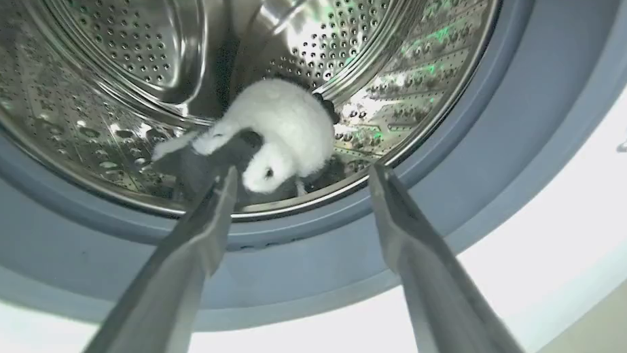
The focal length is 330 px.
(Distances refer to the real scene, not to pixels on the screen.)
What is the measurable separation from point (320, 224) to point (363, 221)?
0.034m

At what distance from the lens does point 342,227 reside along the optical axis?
25.1 cm

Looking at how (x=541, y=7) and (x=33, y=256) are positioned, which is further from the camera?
(x=33, y=256)

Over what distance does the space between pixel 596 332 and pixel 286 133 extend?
671 mm

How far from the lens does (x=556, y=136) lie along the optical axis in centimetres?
17.1

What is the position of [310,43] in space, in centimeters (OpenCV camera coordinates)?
(-0.7, -20.3, 49.5)

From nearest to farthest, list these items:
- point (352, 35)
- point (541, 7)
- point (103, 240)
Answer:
point (541, 7), point (103, 240), point (352, 35)

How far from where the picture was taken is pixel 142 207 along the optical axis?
248 mm

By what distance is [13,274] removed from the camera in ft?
0.552

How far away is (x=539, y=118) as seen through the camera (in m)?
0.167

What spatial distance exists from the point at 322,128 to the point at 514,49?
0.854ft

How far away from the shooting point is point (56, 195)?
0.204 m

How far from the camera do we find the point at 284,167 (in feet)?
1.183

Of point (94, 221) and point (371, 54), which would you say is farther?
point (371, 54)

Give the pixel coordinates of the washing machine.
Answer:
(625, 178)

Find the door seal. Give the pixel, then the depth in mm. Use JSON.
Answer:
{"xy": [314, 274], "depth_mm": 232}

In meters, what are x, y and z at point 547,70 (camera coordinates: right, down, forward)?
(0.114, -0.051, 0.156)

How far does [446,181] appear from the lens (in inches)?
8.46

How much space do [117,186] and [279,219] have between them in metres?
0.125
